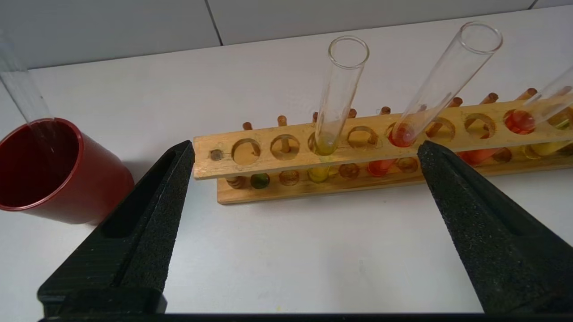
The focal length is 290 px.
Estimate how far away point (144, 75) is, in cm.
38.4
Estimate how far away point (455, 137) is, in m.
0.221
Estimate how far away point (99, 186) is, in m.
0.255
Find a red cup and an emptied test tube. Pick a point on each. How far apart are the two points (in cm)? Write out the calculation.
Red cup: at (72, 198), depth ≈ 23.5 cm
Emptied test tube: at (476, 43), depth ≈ 13.5 cm
Difference in the image plane ≈ 27.8 cm
Depth difference = 23.5 - 13.5 = 10.0 cm
Total distance = √(difference in the image plane² + depth difference²) = √(27.8² + 10.0²) = 29.5 cm
